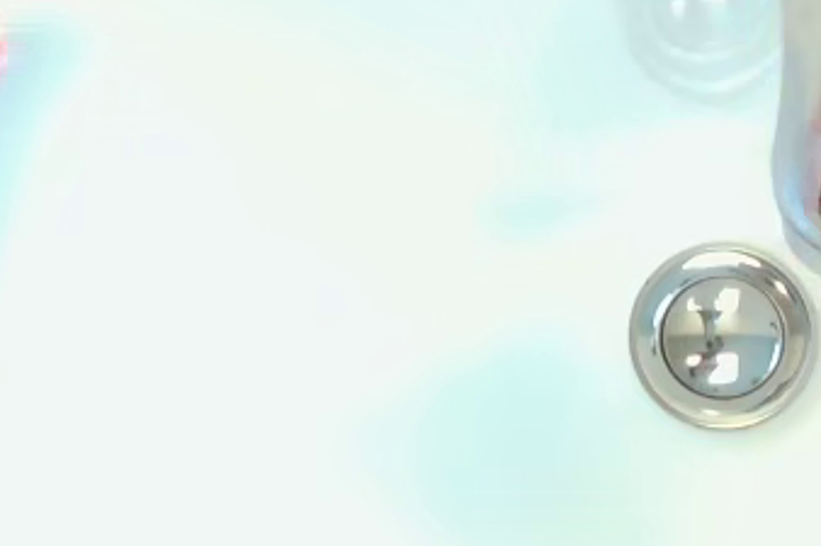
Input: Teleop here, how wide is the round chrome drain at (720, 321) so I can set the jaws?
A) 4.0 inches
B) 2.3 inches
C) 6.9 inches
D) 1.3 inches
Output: B
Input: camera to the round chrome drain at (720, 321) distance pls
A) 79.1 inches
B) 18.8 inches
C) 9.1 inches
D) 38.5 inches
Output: B
